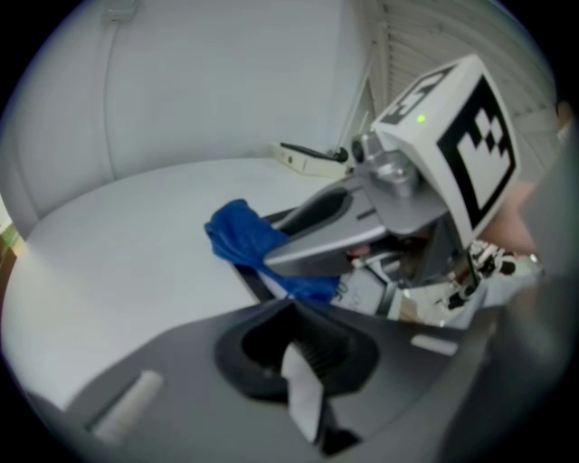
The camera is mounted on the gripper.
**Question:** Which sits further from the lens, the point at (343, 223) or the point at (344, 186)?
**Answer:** point at (344, 186)

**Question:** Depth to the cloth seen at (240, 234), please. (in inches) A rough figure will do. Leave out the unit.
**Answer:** 5

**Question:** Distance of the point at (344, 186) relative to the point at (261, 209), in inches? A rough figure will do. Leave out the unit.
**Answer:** 6

